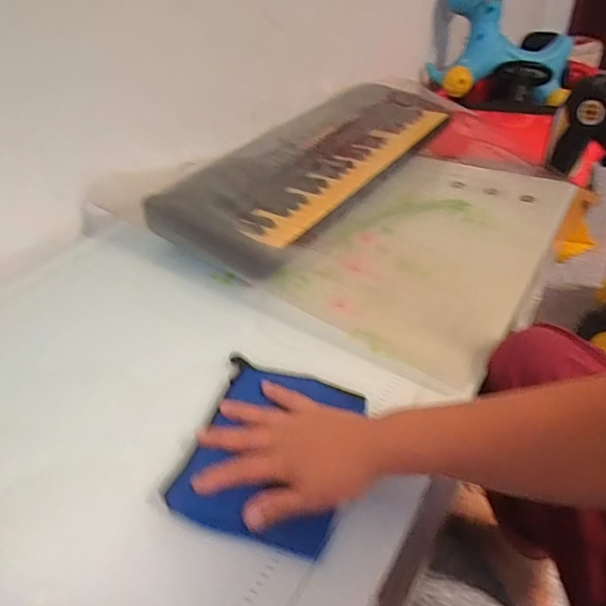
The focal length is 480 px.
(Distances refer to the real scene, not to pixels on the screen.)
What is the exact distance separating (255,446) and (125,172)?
1.975 feet

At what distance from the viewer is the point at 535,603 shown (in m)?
0.72

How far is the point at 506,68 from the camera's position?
1.49m

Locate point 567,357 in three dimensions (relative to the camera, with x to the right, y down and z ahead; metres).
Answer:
(0.273, 0.056, 0.496)

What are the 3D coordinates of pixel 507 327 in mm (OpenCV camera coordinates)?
(263, 32, 619)

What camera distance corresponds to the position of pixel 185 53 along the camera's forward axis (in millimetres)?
1015

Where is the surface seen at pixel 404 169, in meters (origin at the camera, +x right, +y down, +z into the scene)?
(0.197, -0.260, 0.935)

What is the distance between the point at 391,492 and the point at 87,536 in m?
0.27

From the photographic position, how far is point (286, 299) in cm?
64.3

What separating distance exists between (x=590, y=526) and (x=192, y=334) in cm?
48.1

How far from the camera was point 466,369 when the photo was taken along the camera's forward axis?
0.54 meters

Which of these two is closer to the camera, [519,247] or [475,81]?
[519,247]

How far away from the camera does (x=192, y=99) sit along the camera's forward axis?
3.526 ft

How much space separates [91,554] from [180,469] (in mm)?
99

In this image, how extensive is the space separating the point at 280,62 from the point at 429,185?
526mm

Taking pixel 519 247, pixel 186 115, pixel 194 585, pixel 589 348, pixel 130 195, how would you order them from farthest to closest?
pixel 186 115 → pixel 130 195 → pixel 519 247 → pixel 589 348 → pixel 194 585

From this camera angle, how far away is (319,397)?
50.7 cm

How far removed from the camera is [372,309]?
2.112 feet

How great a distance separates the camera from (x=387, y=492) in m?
0.41

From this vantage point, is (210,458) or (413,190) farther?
(413,190)

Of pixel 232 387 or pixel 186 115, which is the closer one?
pixel 232 387

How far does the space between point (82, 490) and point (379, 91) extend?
99.7cm

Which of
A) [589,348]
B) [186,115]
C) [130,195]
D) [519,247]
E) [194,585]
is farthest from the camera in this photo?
[186,115]
